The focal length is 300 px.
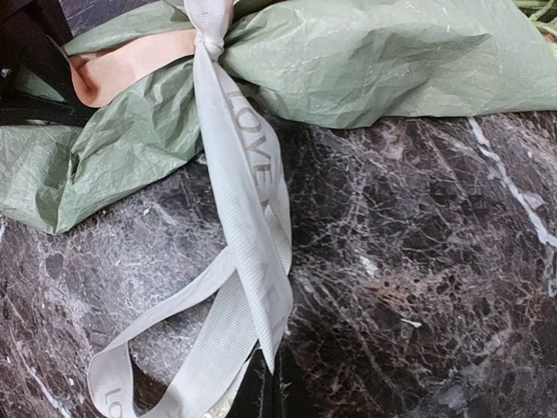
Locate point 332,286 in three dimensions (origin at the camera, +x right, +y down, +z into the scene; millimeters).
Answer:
(24, 30, 112)

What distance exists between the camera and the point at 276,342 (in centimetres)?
8.5

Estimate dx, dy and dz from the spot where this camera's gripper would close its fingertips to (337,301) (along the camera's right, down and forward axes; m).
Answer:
(0.025, -0.016, 0.017)

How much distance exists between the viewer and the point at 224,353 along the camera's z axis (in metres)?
0.112

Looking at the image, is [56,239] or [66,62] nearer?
[66,62]

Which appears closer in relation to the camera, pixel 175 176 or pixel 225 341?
pixel 225 341

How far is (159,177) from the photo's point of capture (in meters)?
0.135

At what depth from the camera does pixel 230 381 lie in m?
0.108

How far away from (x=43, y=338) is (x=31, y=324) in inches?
0.59

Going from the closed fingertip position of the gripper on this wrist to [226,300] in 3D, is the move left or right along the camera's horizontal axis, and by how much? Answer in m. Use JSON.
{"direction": "left", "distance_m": 0.018}

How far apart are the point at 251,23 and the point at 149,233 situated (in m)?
0.104

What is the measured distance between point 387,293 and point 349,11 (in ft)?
0.354

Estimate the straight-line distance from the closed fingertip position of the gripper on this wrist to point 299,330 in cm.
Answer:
2.0

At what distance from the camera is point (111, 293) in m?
0.129

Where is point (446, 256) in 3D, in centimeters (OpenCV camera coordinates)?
(7.2, 1.9, 10.6)

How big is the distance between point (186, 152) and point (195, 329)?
0.077m

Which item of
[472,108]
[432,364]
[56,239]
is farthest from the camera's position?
[56,239]

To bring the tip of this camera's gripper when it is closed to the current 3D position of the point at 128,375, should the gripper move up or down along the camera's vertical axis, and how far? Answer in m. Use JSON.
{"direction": "down", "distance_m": 0.027}

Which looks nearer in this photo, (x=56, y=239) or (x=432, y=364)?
(x=432, y=364)

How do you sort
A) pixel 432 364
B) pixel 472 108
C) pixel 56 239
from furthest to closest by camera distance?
pixel 56 239 → pixel 472 108 → pixel 432 364

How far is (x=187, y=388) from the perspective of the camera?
0.359ft

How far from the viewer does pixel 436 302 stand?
102mm

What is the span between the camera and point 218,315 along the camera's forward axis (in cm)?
11.7

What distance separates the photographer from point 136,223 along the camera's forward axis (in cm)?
13.6

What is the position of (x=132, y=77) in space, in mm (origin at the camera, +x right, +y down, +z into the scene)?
(-59, -56, 109)

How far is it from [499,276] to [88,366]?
200mm

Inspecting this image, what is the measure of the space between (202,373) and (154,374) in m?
0.025
